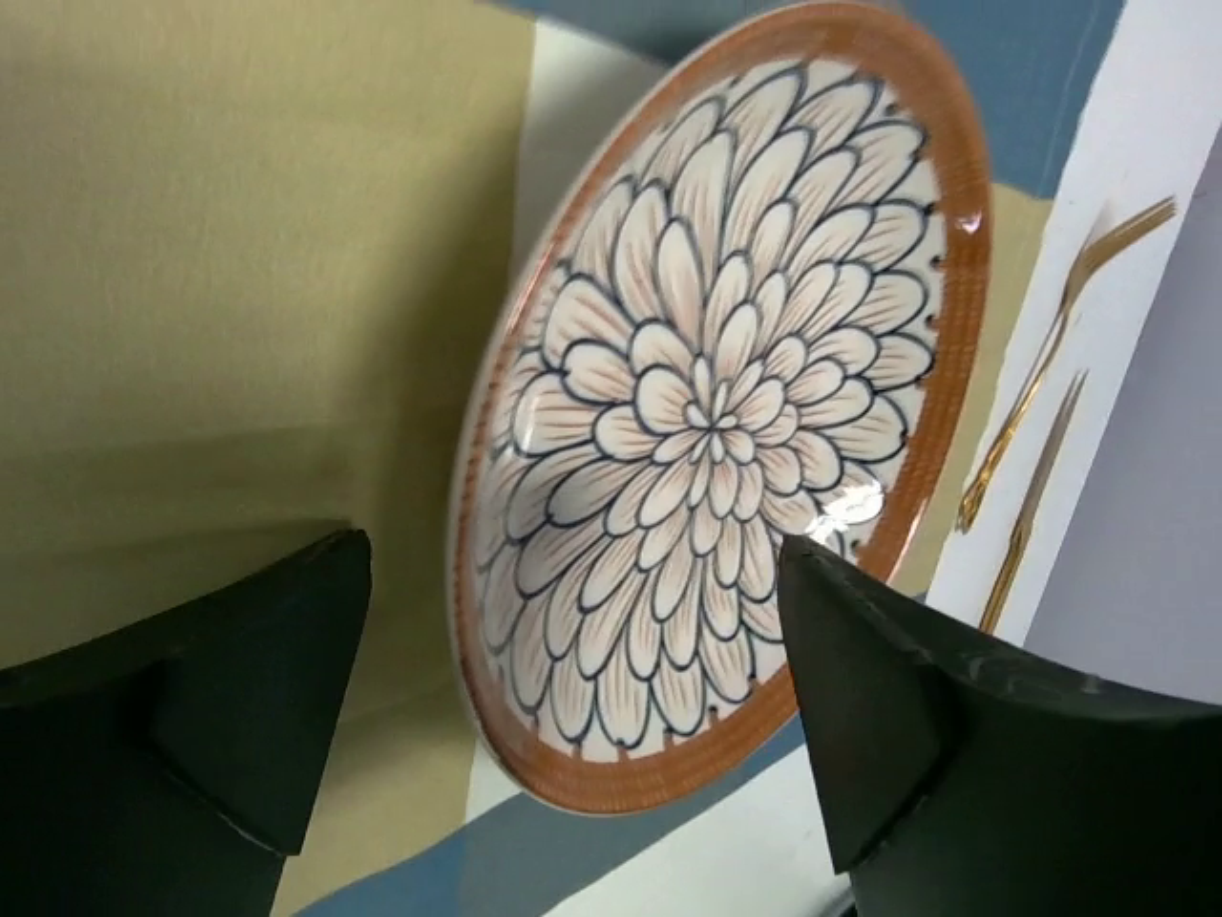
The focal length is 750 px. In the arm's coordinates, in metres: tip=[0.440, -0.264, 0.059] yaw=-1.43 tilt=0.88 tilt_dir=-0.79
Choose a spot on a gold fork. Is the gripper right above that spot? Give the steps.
Gold fork: pixel (1104, 247)
Going straight down, the gripper lands at: (503, 514)
Error right in the image ~ 0.425 m
Error up in the image ~ 0.020 m
Image right, in the arm's axes = (cos(yaw), sin(yaw)) = (cos(-1.43), sin(-1.43)) = (0.140, -0.990)
Image up, in the arm's axes = (-sin(yaw), cos(yaw)) = (0.990, 0.140)
Move = error right * image right + error up * image up = 0.425 * (0.140, -0.990) + 0.020 * (0.990, 0.140) = (0.079, -0.418) m
Target = tip + move = (0.440, -0.264) + (0.079, -0.418) = (0.519, -0.682) m
Length of the move = sqrt(0.079**2 + (-0.418)**2) = 0.425 m
Lined up (within 0.02 m)? 0.425 >= 0.02, so no
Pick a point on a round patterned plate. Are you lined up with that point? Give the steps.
Round patterned plate: pixel (732, 352)
Going straight down, the gripper lands at: (503, 514)
Error right in the image ~ 0.081 m
Error up in the image ~ 0.021 m
Image right, in the arm's axes = (cos(yaw), sin(yaw)) = (cos(-1.43), sin(-1.43)) = (0.140, -0.990)
Image up, in the arm's axes = (-sin(yaw), cos(yaw)) = (0.990, 0.140)
Move = error right * image right + error up * image up = 0.081 * (0.140, -0.990) + 0.021 * (0.990, 0.140) = (0.032, -0.077) m
Target = tip + move = (0.440, -0.264) + (0.032, -0.077) = (0.472, -0.341) m
Length of the move = sqrt(0.032**2 + (-0.077)**2) = 0.083 m
Lined up (within 0.02 m)? 0.083 >= 0.02, so no
